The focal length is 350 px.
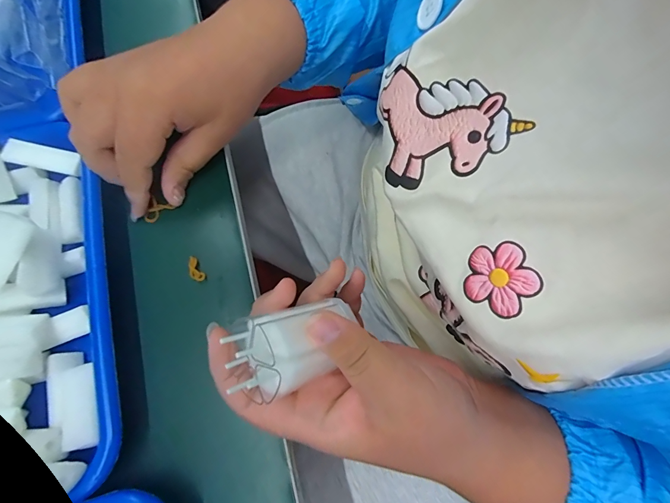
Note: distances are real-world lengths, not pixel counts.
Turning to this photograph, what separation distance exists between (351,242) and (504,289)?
0.240 m

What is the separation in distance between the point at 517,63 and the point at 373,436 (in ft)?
0.644

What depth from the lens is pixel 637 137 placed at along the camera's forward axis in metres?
0.139

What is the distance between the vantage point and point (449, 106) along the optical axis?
190 millimetres

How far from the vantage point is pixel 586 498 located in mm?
188

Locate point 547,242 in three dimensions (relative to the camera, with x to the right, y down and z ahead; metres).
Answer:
(0.097, -0.004, 0.161)

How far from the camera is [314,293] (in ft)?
0.708

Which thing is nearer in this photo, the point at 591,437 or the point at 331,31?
the point at 591,437

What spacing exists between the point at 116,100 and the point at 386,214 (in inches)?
8.36

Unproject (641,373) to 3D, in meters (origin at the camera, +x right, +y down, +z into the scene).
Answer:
(0.118, 0.047, 0.136)

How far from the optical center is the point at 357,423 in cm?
17.7

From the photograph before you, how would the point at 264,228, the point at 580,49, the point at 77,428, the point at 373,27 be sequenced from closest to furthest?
1. the point at 580,49
2. the point at 77,428
3. the point at 373,27
4. the point at 264,228

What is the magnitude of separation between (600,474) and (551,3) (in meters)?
0.239

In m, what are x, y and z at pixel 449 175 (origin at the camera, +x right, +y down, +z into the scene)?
(0.063, -0.042, 0.196)

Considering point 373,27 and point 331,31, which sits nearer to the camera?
point 331,31

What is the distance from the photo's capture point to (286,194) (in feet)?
1.396

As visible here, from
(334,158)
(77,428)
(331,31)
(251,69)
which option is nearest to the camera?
(77,428)

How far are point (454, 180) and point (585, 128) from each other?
0.197ft

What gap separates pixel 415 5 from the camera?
210 millimetres

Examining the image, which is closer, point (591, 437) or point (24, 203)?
point (591, 437)

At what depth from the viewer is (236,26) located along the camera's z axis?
0.247 m

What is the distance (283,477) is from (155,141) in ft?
0.722

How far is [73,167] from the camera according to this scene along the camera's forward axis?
0.254 meters
